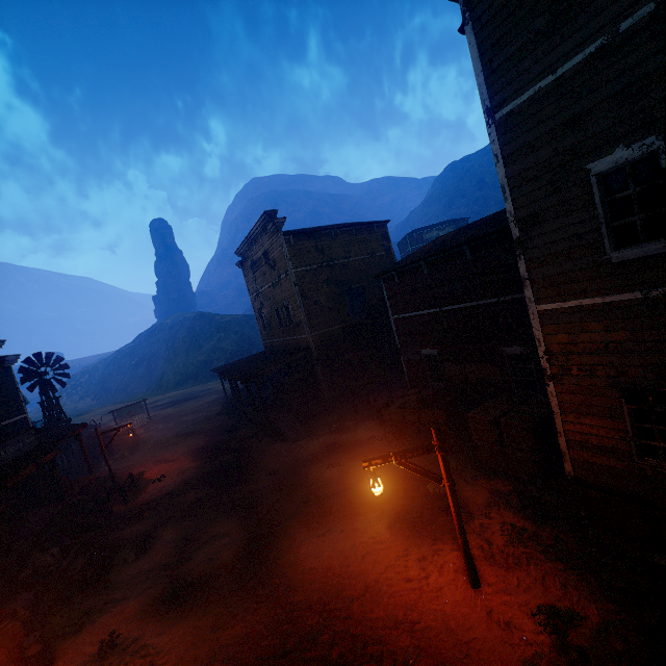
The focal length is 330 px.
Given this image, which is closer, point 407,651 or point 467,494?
point 407,651

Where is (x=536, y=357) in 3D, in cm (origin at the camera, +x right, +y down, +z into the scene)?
(637, 77, 1043)

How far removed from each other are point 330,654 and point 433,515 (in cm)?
416

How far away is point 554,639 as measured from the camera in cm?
543

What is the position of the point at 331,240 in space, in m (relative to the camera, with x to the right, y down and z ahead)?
(-0.10, -5.91, 21.38)

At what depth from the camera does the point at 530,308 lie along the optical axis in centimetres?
720

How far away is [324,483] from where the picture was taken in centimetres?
1238

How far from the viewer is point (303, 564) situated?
859 centimetres

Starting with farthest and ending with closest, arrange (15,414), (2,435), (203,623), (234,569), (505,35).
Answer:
(15,414)
(2,435)
(234,569)
(203,623)
(505,35)

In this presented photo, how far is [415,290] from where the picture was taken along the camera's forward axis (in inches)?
559

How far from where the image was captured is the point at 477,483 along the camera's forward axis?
997 cm

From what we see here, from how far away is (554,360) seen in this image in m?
7.07

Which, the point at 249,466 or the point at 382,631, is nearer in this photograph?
the point at 382,631

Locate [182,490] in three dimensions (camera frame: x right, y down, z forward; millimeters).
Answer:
(-6823, 7153, 15109)

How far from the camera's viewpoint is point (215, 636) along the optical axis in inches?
283

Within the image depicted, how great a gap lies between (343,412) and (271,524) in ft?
32.0

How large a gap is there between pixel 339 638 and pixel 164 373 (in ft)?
211

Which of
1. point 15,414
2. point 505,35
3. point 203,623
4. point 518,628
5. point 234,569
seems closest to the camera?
point 518,628

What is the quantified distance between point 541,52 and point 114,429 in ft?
71.9

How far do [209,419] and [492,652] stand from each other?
25.6 meters

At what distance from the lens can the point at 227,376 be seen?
74.7 ft

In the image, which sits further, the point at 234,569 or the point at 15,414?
the point at 15,414

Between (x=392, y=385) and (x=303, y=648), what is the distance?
17.2 metres
